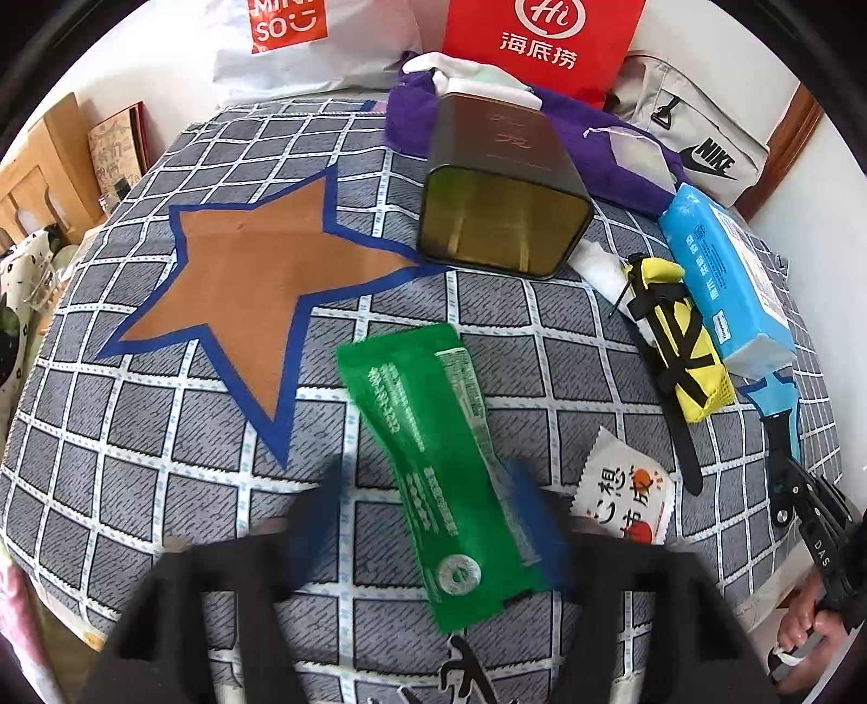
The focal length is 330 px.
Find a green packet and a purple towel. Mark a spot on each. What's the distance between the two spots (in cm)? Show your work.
Green packet: pixel (480, 555), depth ≈ 10.7 cm
Purple towel: pixel (411, 118), depth ≈ 18.8 cm
Gap across the image ≈ 25.4 cm
Depth gap = 18.8 - 10.7 = 8.1 cm
Distance = √(gap across the image² + depth gap²) = √(25.4² + 8.1²) = 26.7 cm
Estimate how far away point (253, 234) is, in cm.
16.4
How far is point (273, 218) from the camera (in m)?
0.171
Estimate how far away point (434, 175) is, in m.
0.124
